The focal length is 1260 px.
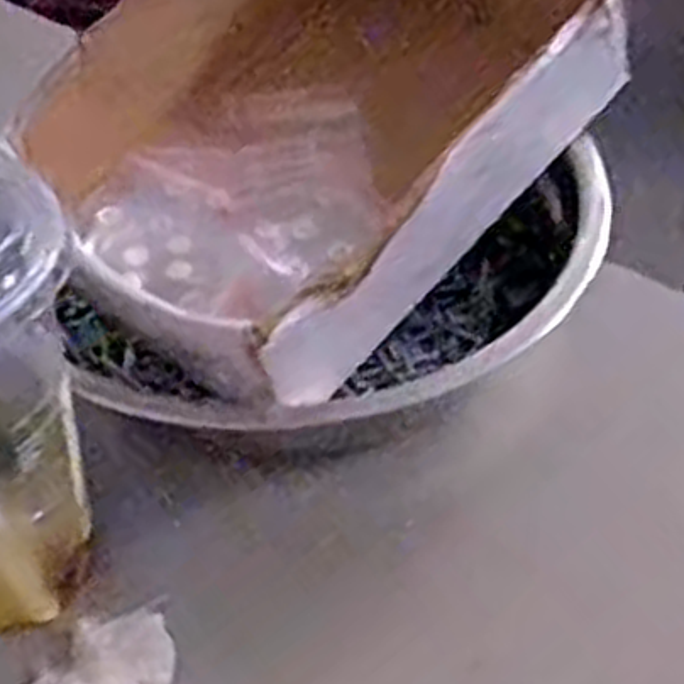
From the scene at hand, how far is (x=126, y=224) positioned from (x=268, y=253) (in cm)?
6.2

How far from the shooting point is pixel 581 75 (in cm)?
48.0

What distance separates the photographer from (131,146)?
20.83 inches

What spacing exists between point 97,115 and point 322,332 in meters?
0.145

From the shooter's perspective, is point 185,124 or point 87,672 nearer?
point 87,672

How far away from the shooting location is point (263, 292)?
1.588 ft

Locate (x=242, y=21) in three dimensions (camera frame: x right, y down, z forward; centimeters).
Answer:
(-4.2, -13.7, 53.4)

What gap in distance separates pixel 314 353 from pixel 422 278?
0.159ft

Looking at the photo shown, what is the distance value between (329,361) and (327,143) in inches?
4.24

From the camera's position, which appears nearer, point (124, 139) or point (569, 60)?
point (569, 60)

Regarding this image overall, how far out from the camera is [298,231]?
51.2cm

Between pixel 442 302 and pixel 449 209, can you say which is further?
pixel 442 302

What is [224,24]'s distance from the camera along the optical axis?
0.531 meters

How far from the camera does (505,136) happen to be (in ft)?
1.501

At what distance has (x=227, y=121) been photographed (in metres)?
0.528

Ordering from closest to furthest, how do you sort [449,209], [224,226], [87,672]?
[87,672] < [449,209] < [224,226]

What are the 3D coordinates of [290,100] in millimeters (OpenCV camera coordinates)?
(-22, -101, 523)

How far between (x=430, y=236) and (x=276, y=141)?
3.85 inches

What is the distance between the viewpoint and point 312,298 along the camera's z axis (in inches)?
16.16

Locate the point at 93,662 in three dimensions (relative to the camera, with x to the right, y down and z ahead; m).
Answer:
(-0.082, 0.106, 0.414)

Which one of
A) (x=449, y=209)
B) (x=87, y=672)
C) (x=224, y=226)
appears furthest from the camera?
(x=224, y=226)

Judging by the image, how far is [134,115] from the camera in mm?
530

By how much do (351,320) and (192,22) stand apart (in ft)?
0.515
